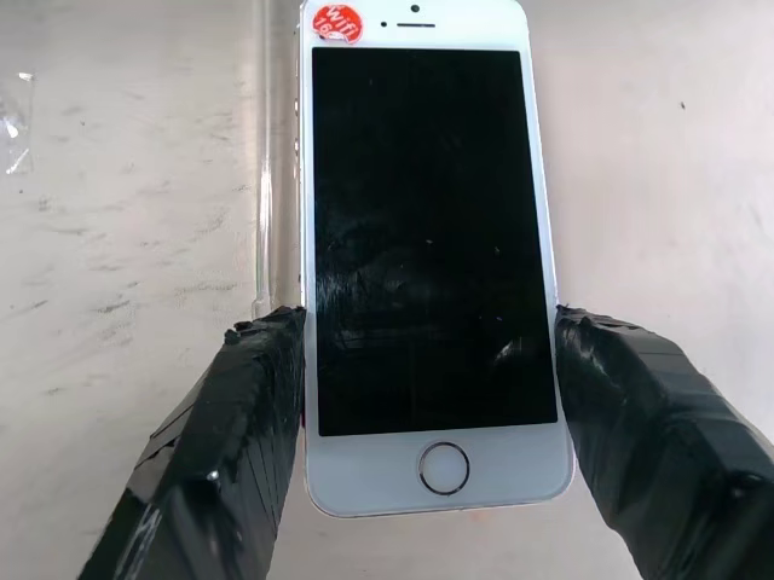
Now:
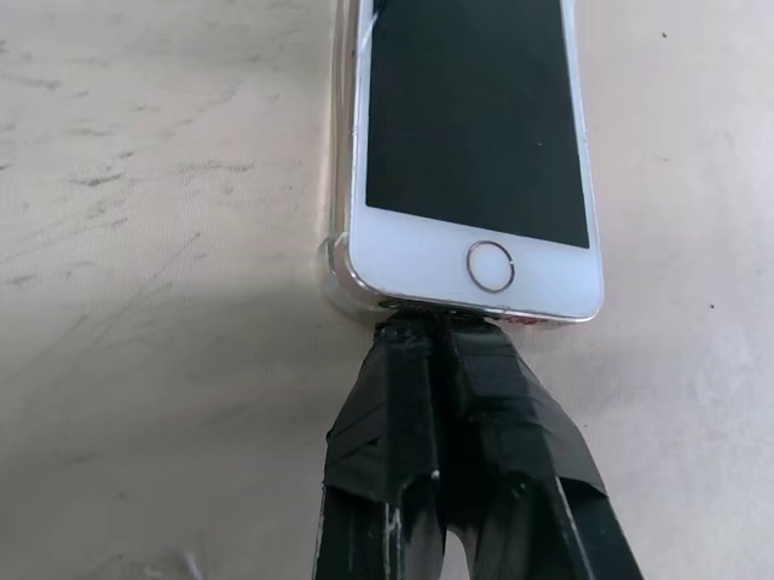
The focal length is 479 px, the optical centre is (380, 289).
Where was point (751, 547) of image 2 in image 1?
out of view
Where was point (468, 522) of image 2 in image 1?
on the gripper
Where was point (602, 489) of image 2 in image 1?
on the gripper
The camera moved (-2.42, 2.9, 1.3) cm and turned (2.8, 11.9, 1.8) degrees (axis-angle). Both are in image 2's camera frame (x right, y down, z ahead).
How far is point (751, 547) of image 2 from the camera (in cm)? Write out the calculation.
Match in image 1: out of view, so can't triangulate
Depth by eye ~ 11.3 cm
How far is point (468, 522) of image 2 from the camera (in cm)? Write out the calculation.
Match in image 1: it moves with the camera, so can't triangulate
Depth by eye ~ 6.5 cm
